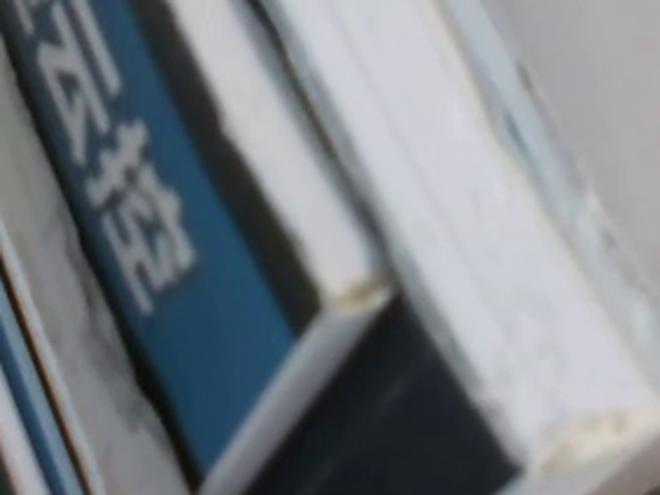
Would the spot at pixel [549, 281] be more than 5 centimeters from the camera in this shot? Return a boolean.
True
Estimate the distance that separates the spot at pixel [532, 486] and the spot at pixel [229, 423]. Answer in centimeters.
I get 2.0 centimeters.
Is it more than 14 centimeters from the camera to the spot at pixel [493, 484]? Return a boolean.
False
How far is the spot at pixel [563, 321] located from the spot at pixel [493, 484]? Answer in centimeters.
They're about 1.0 centimeters apart.
